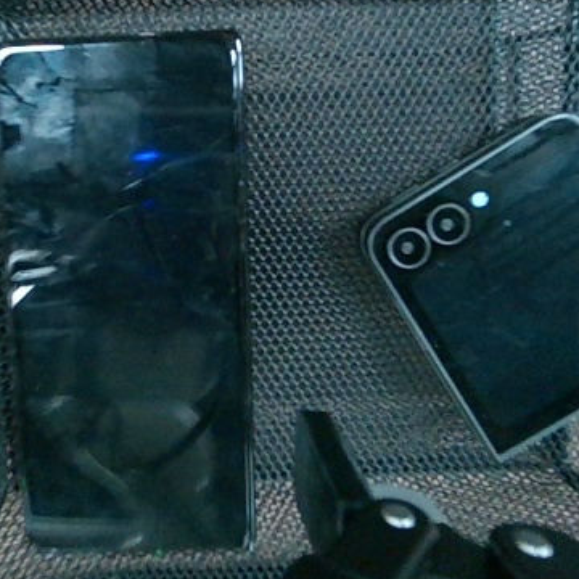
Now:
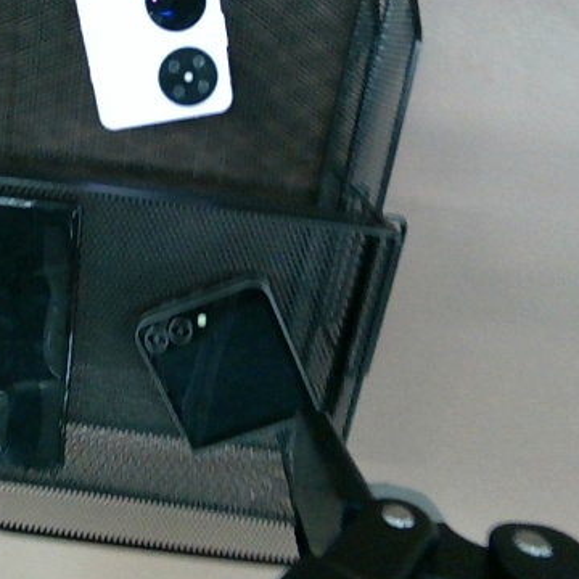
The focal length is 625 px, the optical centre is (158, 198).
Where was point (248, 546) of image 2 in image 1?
out of view
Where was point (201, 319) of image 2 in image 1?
[480, 200]
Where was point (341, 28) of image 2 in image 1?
out of view
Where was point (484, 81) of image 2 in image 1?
out of view
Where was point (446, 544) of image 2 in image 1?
on the gripper
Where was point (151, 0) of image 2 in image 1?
out of view
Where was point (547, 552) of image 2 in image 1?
on the gripper
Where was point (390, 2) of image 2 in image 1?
out of view
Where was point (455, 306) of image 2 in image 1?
out of view
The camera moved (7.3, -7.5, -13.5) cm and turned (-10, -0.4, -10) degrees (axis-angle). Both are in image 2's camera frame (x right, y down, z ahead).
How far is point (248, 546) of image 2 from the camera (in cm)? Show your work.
In image 1: out of view, so can't triangulate
Depth by eye ~ 34.3 cm
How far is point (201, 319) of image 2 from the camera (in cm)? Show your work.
In image 1: (480, 200)
Lens distortion: small
With the camera's turn undone = (480, 200) rotated by (10, 0.4, 10) degrees = (492, 148)
Shift in x = 492 - 201 = 291 px
Pixels from centre = 492 - 158 = 334 px
Depth = (focal length * move right - pixels from centre * move ahead) / shift = (625 * 7.3 - 334 * (-13.5)) / 291 = (4562.5 - (-4509)) / 291 = 9071.5 / 291 = 31.2 cm
